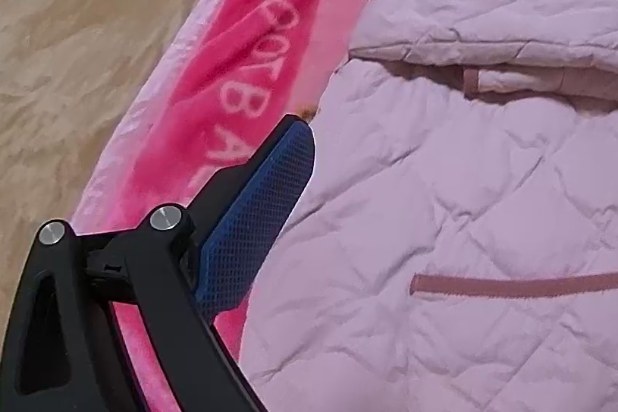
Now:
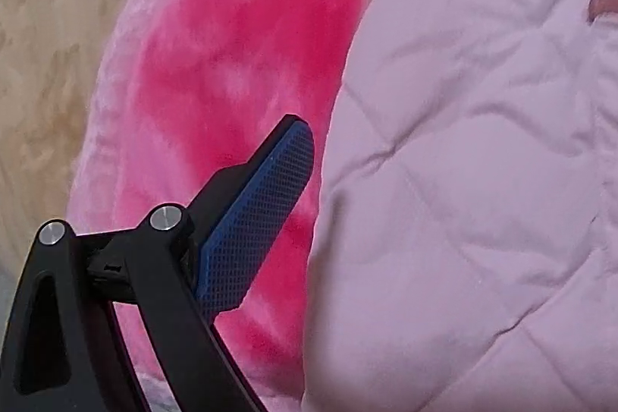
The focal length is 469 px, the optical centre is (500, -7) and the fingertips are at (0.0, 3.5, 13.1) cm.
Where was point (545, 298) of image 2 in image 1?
out of view
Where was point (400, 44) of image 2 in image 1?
[282, 303]
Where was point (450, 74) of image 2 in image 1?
[314, 326]
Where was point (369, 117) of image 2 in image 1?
[264, 346]
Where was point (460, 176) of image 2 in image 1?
[320, 389]
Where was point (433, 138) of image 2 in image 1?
[303, 364]
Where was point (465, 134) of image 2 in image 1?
[323, 363]
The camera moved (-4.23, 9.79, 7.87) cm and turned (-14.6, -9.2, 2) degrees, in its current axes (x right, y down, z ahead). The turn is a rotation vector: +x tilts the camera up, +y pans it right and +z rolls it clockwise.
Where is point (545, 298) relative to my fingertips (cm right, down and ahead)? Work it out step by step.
Match in image 1: out of view, so can't triangulate
Depth by eye ≈ 11.7 cm
Right of the camera ≈ 1.4 cm
Down from the camera ≈ 9.1 cm
Offset = (right, down, depth) − fingertips = (1.4, 9.1, 11.7) − (0.0, 3.5, 13.1) = (1.4, 5.6, -1.4) cm
Between the fingers? no
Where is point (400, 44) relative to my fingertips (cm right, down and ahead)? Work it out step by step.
Match in image 1: (282, 303)
Lens distortion: too large to triangulate
Depth by eye ≈ 17.2 cm
Right of the camera = (x − centre x) × depth ÷ focal length = (400 − 500) × 17.2 ÷ 469 = -3.7 cm
Down from the camera = (y − centre y) × depth ÷ focal length = (44 − (-7)) × 17.2 ÷ 469 = 1.9 cm
Offset = (right, down, depth) − fingertips = (-3.7, 1.9, 17.2) − (0.0, 3.5, 13.1) = (-3.7, -1.6, 4.1) cm
Between the fingers? no
